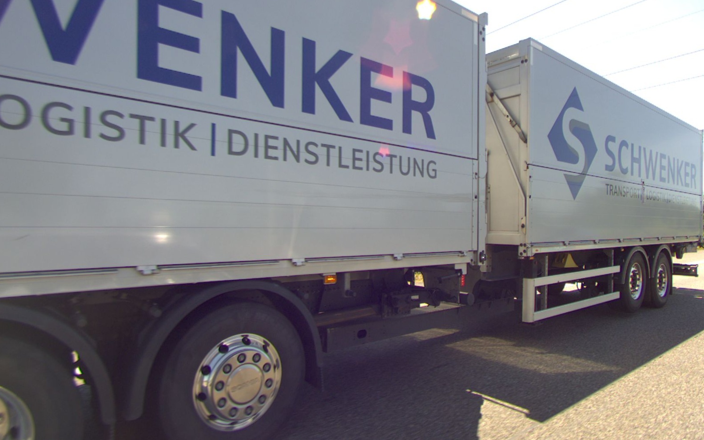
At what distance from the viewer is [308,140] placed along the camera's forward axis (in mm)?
3113

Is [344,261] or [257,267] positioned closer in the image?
[257,267]

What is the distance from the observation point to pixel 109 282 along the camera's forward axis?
230 cm

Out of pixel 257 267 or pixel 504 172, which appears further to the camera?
pixel 504 172

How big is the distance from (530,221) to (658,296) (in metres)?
4.55

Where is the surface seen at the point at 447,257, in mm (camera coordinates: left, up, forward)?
(-865, -326, 3945)

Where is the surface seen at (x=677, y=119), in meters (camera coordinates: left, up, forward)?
(-6.20, 1.85, 8.15)

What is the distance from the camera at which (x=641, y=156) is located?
23.0 feet

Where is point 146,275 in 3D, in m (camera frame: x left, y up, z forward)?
(1.11, -0.29, 2.44)

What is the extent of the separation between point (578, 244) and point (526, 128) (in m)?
1.64

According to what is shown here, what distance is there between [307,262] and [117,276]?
1.11 meters

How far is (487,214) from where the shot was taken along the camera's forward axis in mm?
5797

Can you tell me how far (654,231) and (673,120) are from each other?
2.18 meters

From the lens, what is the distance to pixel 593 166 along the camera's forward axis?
589cm

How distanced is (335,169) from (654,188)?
6752 millimetres

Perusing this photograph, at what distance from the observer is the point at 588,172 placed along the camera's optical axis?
5719mm

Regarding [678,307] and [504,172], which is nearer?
[504,172]

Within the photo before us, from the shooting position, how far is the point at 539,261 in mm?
5805

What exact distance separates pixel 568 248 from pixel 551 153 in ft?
3.93

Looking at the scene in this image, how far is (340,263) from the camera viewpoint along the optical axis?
313cm

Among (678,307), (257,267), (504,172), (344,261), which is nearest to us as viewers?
(257,267)

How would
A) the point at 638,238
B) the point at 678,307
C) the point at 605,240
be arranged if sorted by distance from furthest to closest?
the point at 678,307 → the point at 638,238 → the point at 605,240

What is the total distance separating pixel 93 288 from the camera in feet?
7.47
